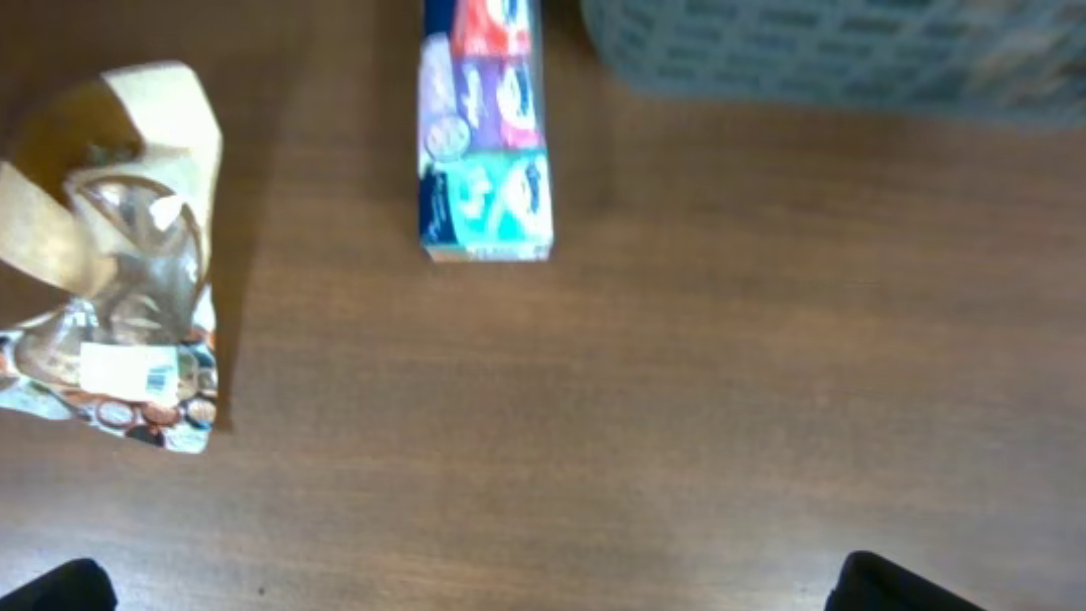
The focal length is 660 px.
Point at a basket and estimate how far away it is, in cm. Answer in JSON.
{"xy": [1032, 61], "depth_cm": 32.1}
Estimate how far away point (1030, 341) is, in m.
0.401
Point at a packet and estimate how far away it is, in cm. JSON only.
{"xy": [99, 200], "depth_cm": 35.9}
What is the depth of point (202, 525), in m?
0.401
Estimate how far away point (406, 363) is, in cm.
40.6
